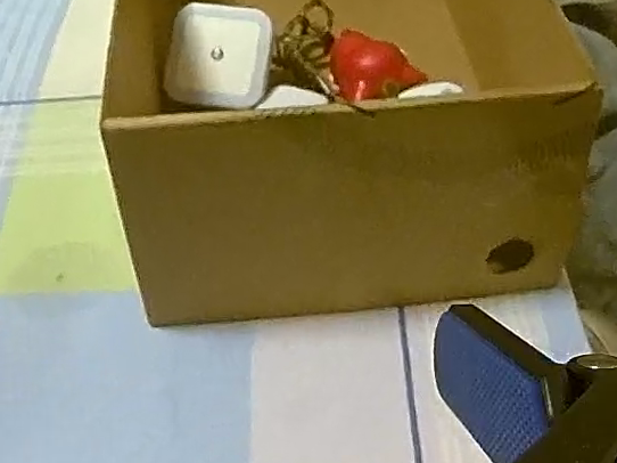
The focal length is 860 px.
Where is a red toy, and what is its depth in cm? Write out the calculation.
Position in the image: (371, 63)
Endpoints: (331, 71), (405, 56)
Apparent size = √((405 - 331)² + (71 - 56)²) = 76 px
Actual size ≈ 4.8 cm
Depth = focal length · actual size / apparent size = 860 · 4.8 / 76 = 54.3 cm
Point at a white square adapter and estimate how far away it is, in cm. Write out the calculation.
Position in the image: (217, 55)
Endpoints: (169, 53), (270, 62)
Apparent size = √((270 - 169)² + (62 - 53)²) = 101 px
Actual size ≈ 6.4 cm
Depth = focal length · actual size / apparent size = 860 · 6.4 / 101 = 54.5 cm
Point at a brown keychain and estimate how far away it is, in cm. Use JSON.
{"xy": [309, 34], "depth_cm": 56.9}
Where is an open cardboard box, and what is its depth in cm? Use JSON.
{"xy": [329, 203], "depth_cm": 36.5}
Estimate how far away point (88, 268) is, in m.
0.459
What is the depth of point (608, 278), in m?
0.765
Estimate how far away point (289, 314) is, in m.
0.414
